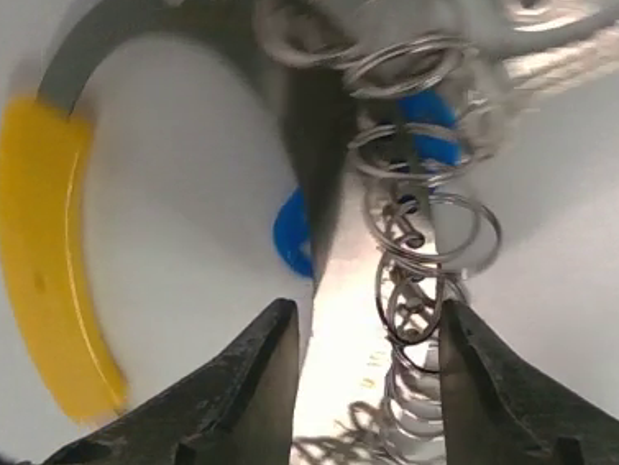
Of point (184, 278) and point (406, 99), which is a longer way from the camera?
point (184, 278)
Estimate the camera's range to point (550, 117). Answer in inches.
about 5.4 in
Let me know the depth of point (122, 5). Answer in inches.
about 5.4 in
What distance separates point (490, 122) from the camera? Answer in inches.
about 5.4 in
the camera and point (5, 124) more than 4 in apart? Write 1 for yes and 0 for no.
1
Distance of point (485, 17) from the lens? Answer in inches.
about 5.1 in
